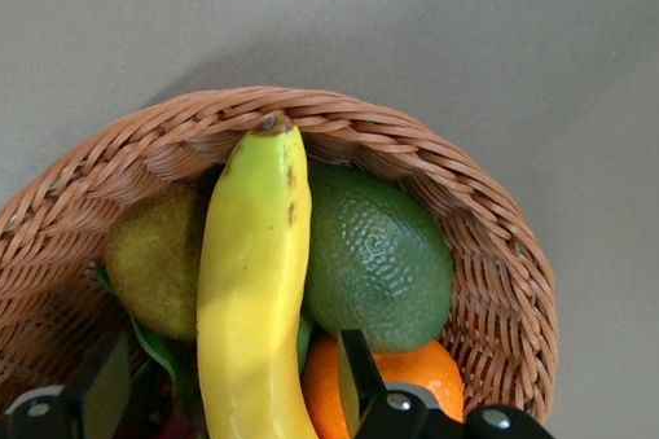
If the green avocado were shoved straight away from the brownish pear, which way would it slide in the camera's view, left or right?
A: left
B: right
B
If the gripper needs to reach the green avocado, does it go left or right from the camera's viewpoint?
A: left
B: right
B
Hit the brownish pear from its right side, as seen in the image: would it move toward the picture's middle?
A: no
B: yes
A
